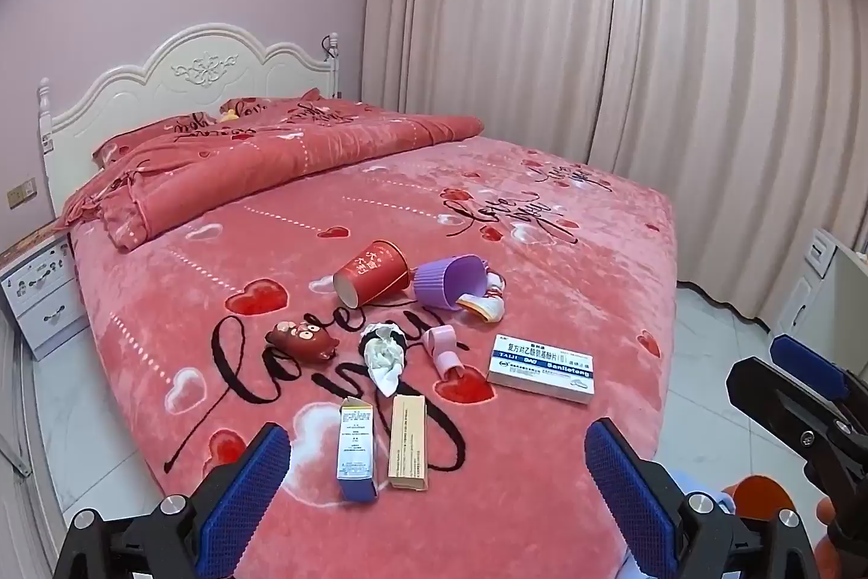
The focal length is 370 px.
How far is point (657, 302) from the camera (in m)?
0.560
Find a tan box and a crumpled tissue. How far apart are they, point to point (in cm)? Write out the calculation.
Tan box: at (410, 443), depth: about 28.5 cm
Crumpled tissue: at (386, 358), depth: about 36.0 cm
Difference in the image plane: about 6.9 cm
Depth difference = 36.0 - 28.5 = 7.5 cm
Straight-line distance = sqrt(difference in the image plane^2 + depth difference^2) = sqrt(6.9^2 + 7.5^2) = 10.2 cm
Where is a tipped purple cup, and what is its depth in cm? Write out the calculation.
Pixel: (447, 281)
Edge pixels: (414, 292), (487, 276)
Size in pixels = sqrt((487 - 414)^2 + (292 - 276)^2) = 75 px
Physical size: about 9.7 cm
Distance from the camera = focal length * physical size / size in pixels = 370 * 9.7 / 75 = 47.9 cm
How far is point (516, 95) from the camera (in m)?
1.691
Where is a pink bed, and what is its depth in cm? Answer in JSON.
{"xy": [498, 546], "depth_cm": 23.5}
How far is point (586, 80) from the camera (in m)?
1.433
